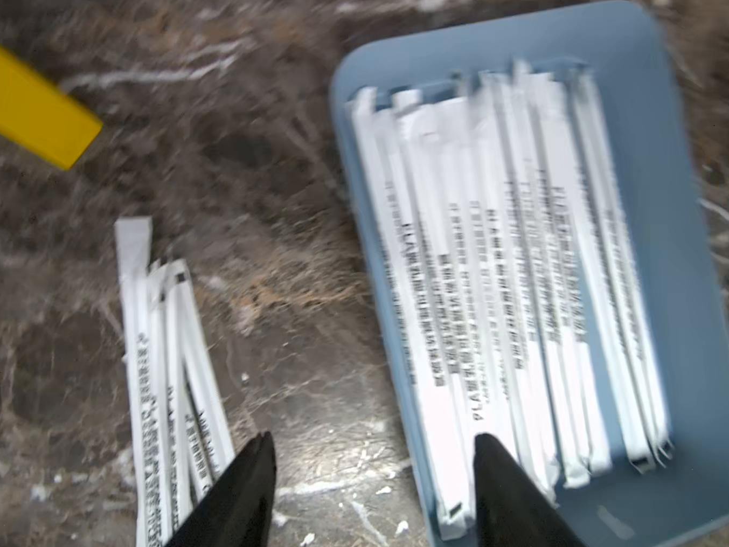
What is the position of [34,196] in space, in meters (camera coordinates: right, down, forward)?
(-0.173, -0.038, 0.188)

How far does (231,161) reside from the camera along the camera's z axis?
20.1cm

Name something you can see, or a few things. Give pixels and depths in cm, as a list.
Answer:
- storage box [696, 406]: 22.5 cm
- marble table [249, 182]: 20.3 cm

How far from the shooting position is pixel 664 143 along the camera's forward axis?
0.661ft

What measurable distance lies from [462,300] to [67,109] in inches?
8.95

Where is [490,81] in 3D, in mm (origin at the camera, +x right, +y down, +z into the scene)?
(75, -107, 208)

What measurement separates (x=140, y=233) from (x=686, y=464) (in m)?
0.341

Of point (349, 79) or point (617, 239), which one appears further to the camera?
point (617, 239)

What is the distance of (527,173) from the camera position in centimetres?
21.4

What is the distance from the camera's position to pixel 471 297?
21.2cm

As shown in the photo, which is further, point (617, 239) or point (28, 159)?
point (617, 239)

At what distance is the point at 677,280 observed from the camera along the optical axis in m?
0.215

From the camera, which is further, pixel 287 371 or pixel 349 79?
pixel 287 371

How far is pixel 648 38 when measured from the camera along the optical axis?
0.629 feet

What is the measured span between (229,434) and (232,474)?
139 mm

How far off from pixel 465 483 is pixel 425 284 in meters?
0.110

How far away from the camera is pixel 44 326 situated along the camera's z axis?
191mm

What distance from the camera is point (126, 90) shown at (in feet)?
0.628
